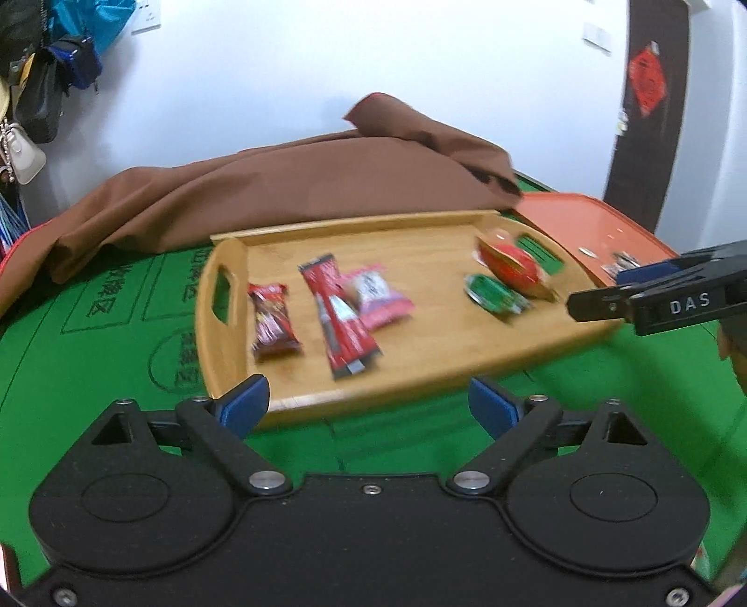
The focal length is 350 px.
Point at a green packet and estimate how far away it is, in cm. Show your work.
Pixel: (483, 289)
Endpoints: (486, 310), (503, 283)
Span in pixels = √((503 − 486)² + (310 − 283)²) = 32 px
Physical span ≈ 2.8 cm
Distance = focal length × physical span / span in pixels = 350 × 2.8 / 32 = 30.6 cm
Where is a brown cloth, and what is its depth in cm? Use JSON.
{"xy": [400, 161], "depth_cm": 53.3}
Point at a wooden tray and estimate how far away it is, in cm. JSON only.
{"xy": [449, 340], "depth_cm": 27.1}
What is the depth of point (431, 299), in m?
0.314
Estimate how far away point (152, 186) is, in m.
0.359
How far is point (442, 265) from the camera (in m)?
0.364
